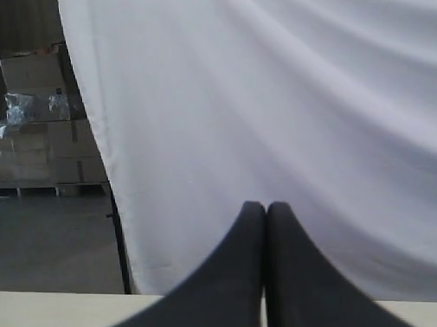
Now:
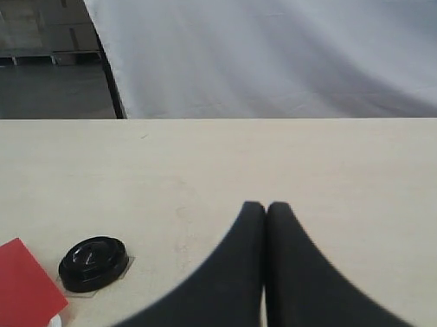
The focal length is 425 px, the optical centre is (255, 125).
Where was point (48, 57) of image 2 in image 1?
[53, 188]
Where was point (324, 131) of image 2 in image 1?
hidden
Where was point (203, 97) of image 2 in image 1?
[208, 249]
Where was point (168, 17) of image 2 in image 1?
[178, 175]
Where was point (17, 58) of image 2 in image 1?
[22, 189]
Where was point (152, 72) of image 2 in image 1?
[160, 223]
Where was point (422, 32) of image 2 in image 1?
[410, 195]
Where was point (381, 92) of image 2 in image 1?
[378, 250]
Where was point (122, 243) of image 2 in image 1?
out of view
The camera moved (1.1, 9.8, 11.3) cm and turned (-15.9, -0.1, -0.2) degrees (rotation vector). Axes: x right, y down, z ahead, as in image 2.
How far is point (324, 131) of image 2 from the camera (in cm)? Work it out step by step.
Match in image 1: hidden, so can't triangulate
Estimated depth ≈ 66.3 cm
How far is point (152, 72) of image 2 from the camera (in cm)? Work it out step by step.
Match in image 1: (160, 223)
Lens distortion: small
Corrected for the turn = (160, 223) rotated by (15.9, 0.1, 0.2) degrees = (163, 103)
Disparity in y = 103 − 72 = 31 px
Pixels from centre = 103 − 125 = -22 px
Depth = (focal length × move down − pixels from centre × move ahead) ÷ disparity = (425 × 9.8 − (-22) × 11.3) ÷ 31 = (4165 − (-248.6)) ÷ 31 = 4413.6 ÷ 31 = 142.4 cm
